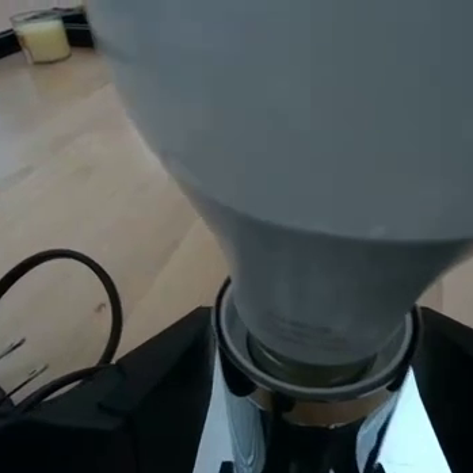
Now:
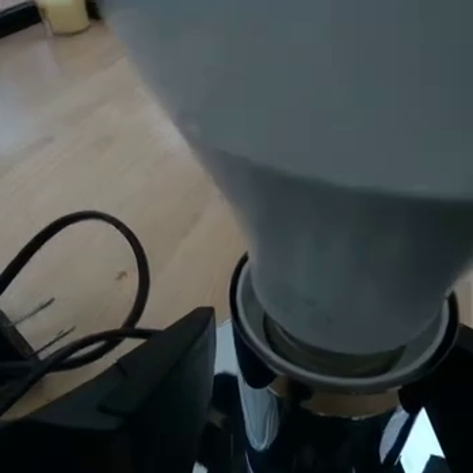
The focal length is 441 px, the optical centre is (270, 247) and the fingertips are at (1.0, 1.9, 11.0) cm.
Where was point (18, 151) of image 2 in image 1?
out of view
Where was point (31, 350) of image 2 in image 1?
[3, 393]
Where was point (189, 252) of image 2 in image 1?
[168, 281]
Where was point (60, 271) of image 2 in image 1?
[31, 311]
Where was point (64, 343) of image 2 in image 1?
[39, 384]
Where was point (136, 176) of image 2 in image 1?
[113, 208]
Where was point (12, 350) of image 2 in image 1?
out of view
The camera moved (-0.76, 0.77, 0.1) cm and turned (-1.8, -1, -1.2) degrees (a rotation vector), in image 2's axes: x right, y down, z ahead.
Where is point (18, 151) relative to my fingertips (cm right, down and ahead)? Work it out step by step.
Same point in image 1: out of view, so can't triangulate
Estimated depth ≈ 28.8 cm
Right of the camera ≈ -16.7 cm
Down from the camera ≈ -6.4 cm
Offset = (right, down, depth) - fingertips = (-16.7, -6.4, 28.8) - (1.0, 1.9, 11.0) = (-17.7, -8.3, 17.8) cm
Would closing now pinch that exact spot? no
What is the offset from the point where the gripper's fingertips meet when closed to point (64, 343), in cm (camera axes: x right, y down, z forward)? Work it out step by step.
Same point in image 1: (39, 384)
Lens distortion: small
Without the rotation = (39, 384) rotated by (1.8, 1, 1.2) degrees = (48, 363)
Shift in y = 363 - 343 = 20 px
Pixels from centre = 363 - 247 = 116 px
Depth = (focal length * move down - pixels from centre * move ahead) / shift = (441 * 0.77 - 116 * 0.1) / 20 = (339.57 - 11.6) / 20 = 327.97 / 20 = 16.4 cm
Right of the camera = (x - centre x) * depth / focal length = (64 - 270) * 16.4 / 441 = -7.7 cm
Down from the camera = (y - centre y) * depth / focal length = (343 - 247) * 16.4 / 441 = 3.6 cm
Offset = (right, down, depth) - fingertips = (-7.7, 3.6, 16.4) - (1.0, 1.9, 11.0) = (-8.7, 1.7, 5.4) cm
Would closing now pinch that exact spot? no
